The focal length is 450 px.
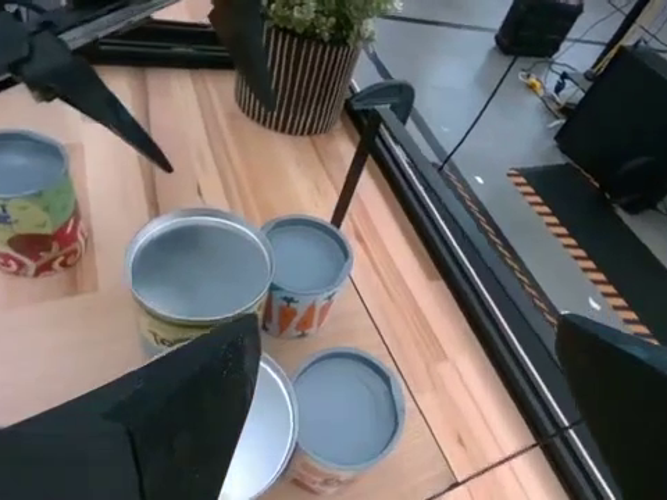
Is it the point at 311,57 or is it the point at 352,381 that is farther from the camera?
the point at 311,57

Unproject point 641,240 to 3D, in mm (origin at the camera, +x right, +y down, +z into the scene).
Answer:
(1393, -41, 1914)

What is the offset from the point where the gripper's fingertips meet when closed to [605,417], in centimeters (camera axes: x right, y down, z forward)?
(3.4, 1.4, -2.2)

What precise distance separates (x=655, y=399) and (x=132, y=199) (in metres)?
0.42

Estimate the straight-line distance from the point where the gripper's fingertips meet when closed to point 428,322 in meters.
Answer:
0.31

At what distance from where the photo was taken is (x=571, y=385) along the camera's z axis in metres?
0.10

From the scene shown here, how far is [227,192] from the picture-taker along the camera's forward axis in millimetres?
446

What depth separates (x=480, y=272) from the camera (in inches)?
17.01

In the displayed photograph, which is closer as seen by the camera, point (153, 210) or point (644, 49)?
point (153, 210)

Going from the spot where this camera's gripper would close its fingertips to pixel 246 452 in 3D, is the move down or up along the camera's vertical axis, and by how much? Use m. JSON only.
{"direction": "down", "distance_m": 0.058}

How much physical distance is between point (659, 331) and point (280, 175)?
1.76m

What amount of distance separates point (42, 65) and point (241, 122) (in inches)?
11.29

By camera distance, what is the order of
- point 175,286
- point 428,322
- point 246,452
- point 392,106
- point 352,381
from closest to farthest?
point 246,452
point 175,286
point 352,381
point 428,322
point 392,106

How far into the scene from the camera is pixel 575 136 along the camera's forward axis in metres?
2.12

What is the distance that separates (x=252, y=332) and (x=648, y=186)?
2316 mm

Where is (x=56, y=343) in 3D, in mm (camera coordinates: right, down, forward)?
(-164, 56, 281)

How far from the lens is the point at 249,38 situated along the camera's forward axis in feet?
0.94

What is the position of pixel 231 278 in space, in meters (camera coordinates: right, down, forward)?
(-0.049, 0.014, 0.225)

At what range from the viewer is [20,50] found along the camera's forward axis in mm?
229

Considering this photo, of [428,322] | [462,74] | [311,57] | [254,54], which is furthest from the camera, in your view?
[462,74]

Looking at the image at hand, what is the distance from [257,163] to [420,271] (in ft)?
0.67

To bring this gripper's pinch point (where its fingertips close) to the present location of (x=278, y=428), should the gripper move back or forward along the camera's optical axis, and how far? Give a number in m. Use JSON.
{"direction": "forward", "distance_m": 0.075}

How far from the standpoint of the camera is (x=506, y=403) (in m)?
0.37

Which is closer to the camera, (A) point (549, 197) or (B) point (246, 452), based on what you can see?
(B) point (246, 452)

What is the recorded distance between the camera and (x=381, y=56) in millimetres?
2380

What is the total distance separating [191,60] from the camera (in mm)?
549

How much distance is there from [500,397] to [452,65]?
2511mm
